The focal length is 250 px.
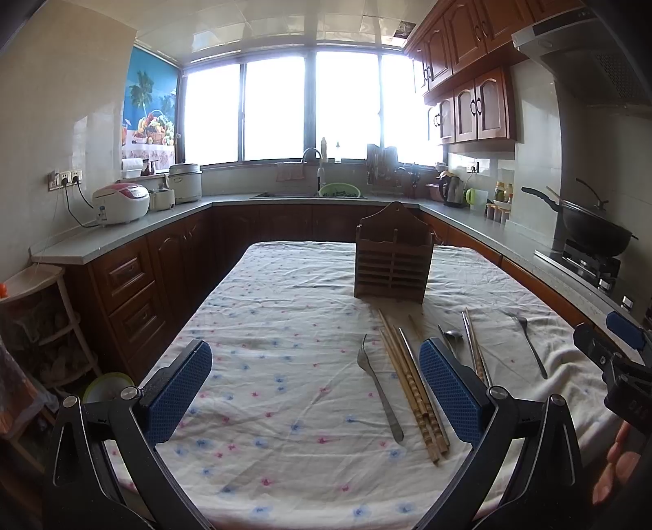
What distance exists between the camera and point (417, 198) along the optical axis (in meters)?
1.886

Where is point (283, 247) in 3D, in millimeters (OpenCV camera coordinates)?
(-96, -63, 783)

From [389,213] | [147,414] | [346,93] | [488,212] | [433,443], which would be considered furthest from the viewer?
[346,93]

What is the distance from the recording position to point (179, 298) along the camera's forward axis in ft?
4.249

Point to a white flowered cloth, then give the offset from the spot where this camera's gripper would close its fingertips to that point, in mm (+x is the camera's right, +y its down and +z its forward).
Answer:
(285, 326), offset (-45, 61, 268)

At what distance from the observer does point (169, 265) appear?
1.187 meters

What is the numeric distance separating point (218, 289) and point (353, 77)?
237.5 centimetres

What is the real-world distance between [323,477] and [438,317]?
1.131 ft

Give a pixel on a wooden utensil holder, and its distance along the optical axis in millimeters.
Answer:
[392, 265], 456 millimeters

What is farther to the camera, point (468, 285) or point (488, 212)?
point (488, 212)

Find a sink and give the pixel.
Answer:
(314, 192)

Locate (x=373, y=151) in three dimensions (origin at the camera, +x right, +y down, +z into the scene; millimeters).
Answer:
(479, -938, 1844)

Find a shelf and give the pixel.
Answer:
(37, 326)

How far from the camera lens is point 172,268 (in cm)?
122.4

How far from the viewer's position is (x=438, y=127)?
1.600m

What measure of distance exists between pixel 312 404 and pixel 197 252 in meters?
1.467

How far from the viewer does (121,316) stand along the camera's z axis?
0.806 metres

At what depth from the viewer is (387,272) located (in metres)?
0.465

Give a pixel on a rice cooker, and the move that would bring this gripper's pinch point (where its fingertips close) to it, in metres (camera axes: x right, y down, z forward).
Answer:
(120, 203), offset (-0.977, -0.361, 0.839)

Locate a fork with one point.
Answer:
(379,391)

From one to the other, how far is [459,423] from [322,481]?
0.577 ft

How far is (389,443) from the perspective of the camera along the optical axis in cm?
20.0

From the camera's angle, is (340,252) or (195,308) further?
(195,308)
